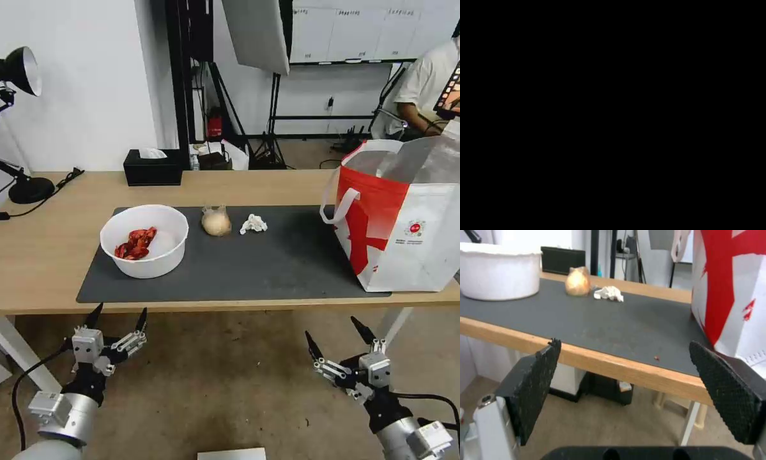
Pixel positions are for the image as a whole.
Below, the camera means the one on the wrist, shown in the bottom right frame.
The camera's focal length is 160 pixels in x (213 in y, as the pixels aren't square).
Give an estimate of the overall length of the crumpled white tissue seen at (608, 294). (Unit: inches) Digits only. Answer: 3.5
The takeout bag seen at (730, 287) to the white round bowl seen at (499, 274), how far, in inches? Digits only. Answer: 19.1
